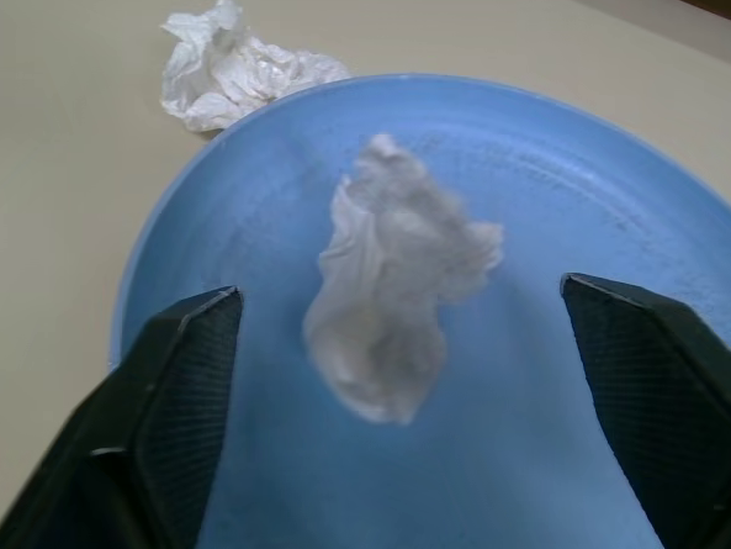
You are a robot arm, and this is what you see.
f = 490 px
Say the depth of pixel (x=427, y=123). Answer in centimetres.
That's 17.8 centimetres.
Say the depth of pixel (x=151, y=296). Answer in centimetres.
That's 11.4 centimetres.
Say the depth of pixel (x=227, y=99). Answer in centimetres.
That's 18.2 centimetres.
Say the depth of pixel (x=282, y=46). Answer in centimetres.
That's 23.4 centimetres.
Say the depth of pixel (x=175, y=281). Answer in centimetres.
That's 12.2 centimetres.
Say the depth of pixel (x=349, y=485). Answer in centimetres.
That's 11.1 centimetres.
